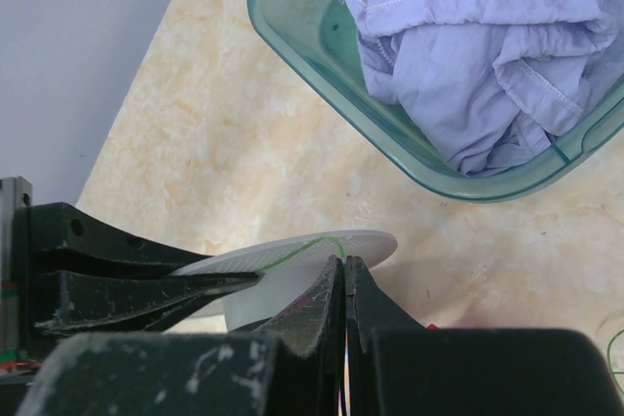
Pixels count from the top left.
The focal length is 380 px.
Q1. How big is the sideways gap from the hand to the lavender cloth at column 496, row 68, and which way?
1: right 10.8 cm 2: left 10.8 cm
A1. 1: right 10.8 cm

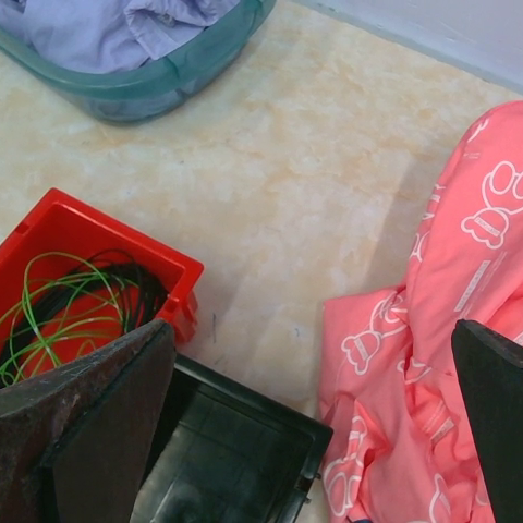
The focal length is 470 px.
Q2. How big is the sideways gap from the hand to the lavender cloth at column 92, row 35, and which way?
1: left 19.8 cm 2: right 19.8 cm
A2. 1: left 19.8 cm

